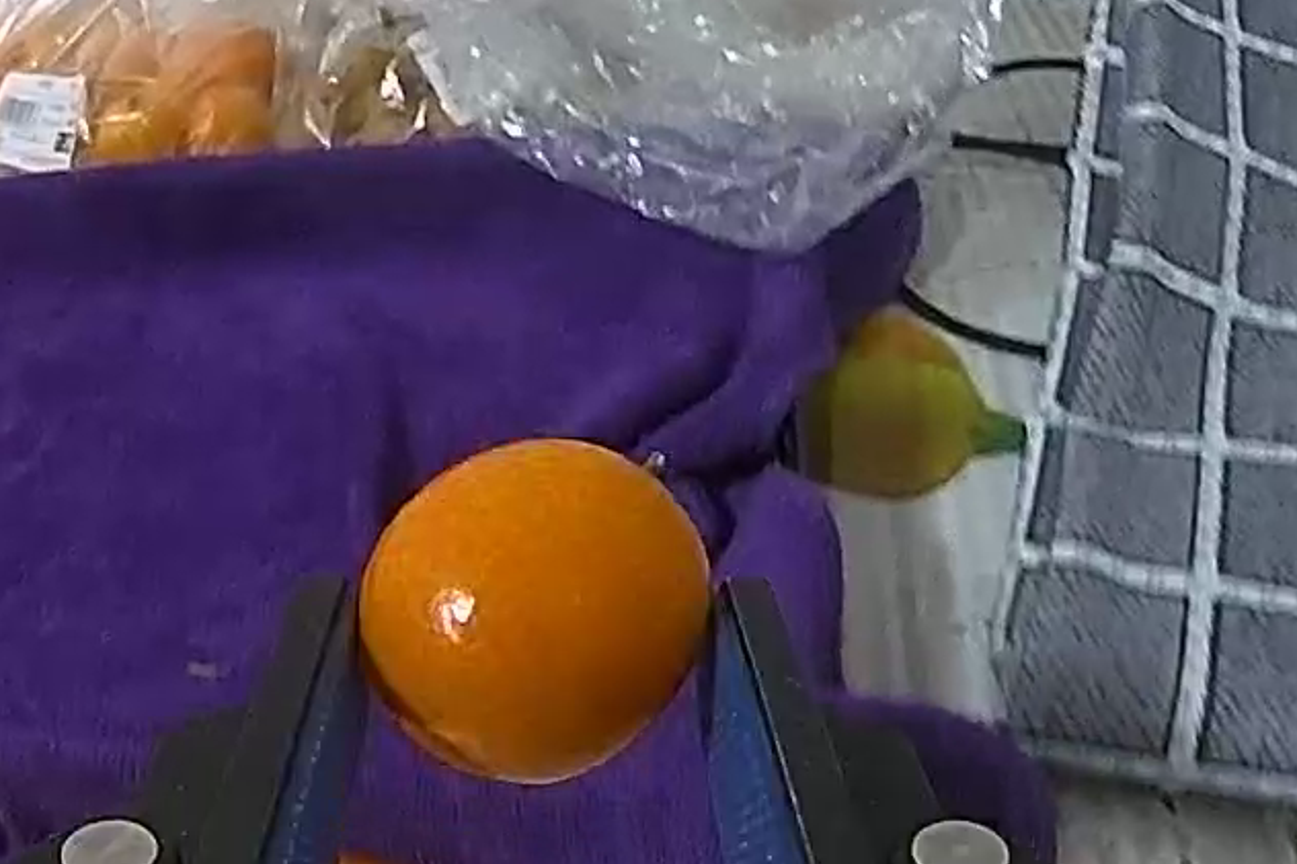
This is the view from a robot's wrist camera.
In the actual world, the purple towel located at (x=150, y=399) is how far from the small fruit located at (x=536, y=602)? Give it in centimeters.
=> 25
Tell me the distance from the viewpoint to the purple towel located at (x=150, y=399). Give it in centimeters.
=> 34
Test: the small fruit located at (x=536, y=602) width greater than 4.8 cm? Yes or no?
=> No.
